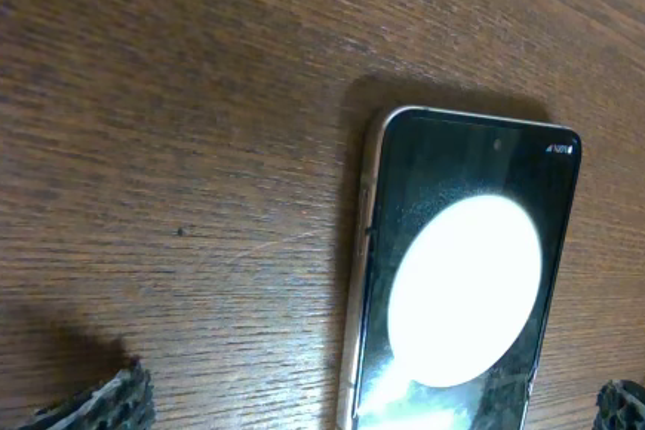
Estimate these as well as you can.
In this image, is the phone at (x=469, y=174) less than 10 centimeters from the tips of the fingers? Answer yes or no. Yes.
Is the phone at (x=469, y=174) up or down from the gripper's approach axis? Up.
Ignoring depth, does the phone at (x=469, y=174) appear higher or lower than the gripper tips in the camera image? Higher.
